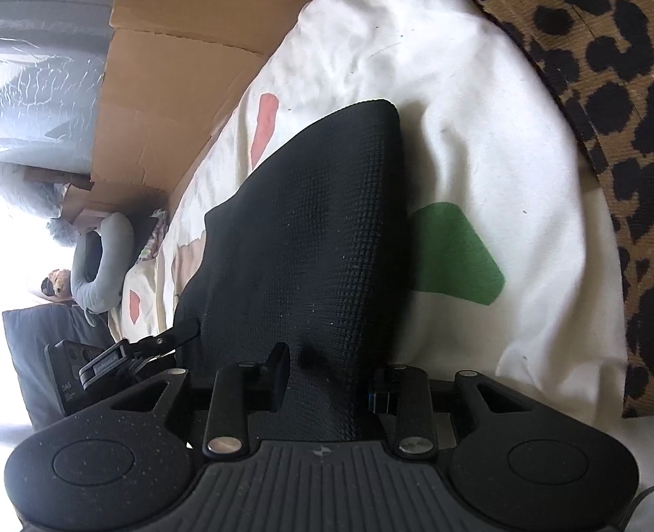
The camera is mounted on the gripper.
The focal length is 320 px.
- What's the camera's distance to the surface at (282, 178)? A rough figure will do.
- ~18 centimeters
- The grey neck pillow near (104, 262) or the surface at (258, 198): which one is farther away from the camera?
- the grey neck pillow near (104, 262)
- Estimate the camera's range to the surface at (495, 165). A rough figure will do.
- ~11 centimeters
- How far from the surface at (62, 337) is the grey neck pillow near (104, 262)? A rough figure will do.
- ~33 centimeters
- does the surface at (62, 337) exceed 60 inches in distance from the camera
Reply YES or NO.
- NO
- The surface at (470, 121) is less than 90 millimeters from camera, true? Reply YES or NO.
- NO
